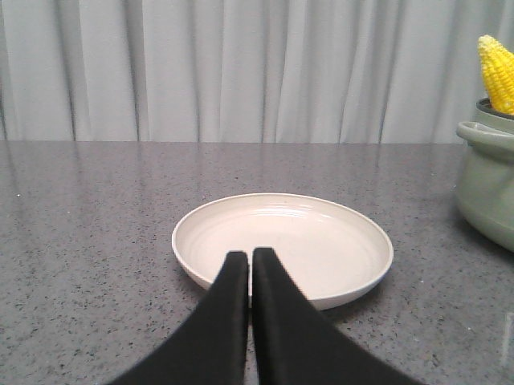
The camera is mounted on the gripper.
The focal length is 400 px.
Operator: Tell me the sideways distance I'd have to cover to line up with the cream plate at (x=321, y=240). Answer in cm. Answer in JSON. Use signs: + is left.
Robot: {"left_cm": -8}
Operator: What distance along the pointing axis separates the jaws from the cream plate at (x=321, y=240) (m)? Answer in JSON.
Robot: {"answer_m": 0.25}
